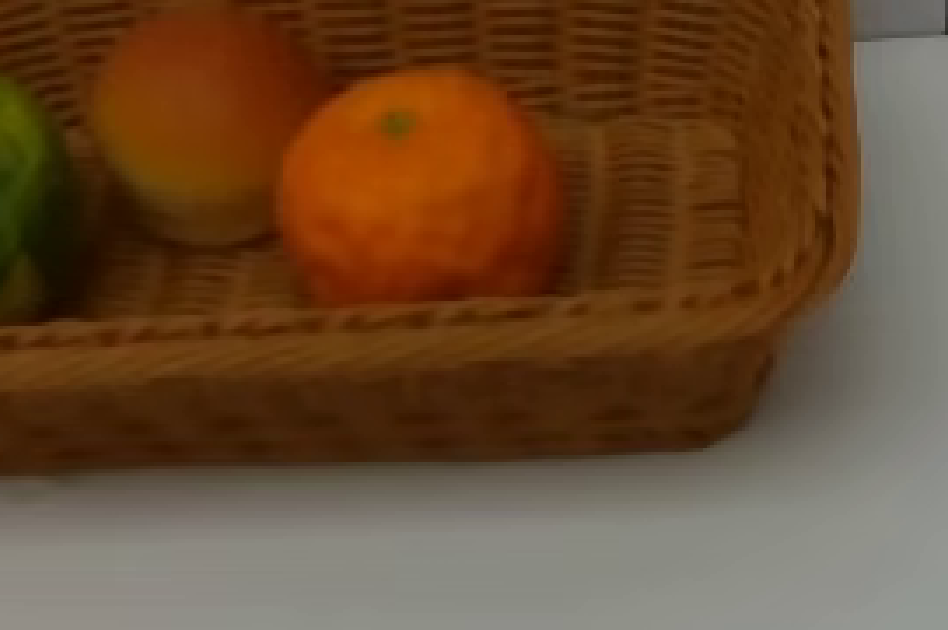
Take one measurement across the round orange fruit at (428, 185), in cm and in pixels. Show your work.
Actual size ≈ 7.2 cm
Opposite edges: (281, 185), (561, 185)
Apparent size = 561 - 281 = 280 px
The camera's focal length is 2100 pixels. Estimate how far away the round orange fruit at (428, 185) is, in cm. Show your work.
Depth = focal length × actual size / apparent size = 2100 × 7.2 / 280 = 54.0 cm
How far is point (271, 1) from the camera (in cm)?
62.7
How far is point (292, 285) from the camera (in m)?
0.597
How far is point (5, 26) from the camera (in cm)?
63.6
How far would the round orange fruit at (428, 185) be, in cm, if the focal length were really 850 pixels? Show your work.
Depth = focal length × actual size / apparent size = 850 × 7.2 / 280 = 21.9 cm
